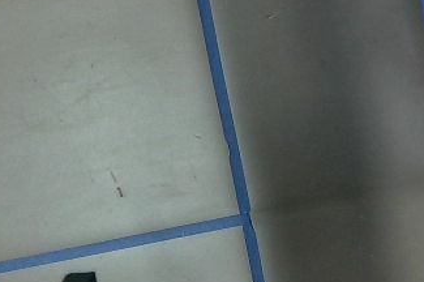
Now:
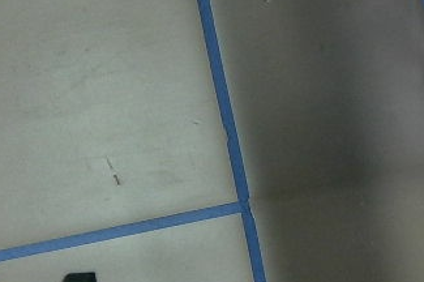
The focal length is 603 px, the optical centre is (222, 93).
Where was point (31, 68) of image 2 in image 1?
[37, 82]
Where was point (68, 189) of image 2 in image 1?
[72, 201]
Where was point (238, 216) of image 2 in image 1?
[239, 228]
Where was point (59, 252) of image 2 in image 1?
[62, 263]
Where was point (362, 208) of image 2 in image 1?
[361, 221]
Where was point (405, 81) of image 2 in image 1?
[404, 97]
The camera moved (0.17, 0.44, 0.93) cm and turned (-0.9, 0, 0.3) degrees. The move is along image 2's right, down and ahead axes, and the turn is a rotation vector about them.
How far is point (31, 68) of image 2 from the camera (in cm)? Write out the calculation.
In image 1: (37, 82)
Lens distortion: small
Without the rotation = (37, 82) rotated by (0.9, 0, -0.3) degrees = (37, 73)
Parallax in x = 37 - 31 = 6 px, too small to triangulate
Depth by eye ≈ 49.2 cm
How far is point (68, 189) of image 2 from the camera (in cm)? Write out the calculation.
In image 1: (72, 201)
Lens distortion: small
Without the rotation = (72, 201) rotated by (0.9, 0, -0.3) degrees = (73, 192)
Parallax in x = 73 - 68 = 5 px, too small to triangulate
Depth by eye ≈ 50.7 cm
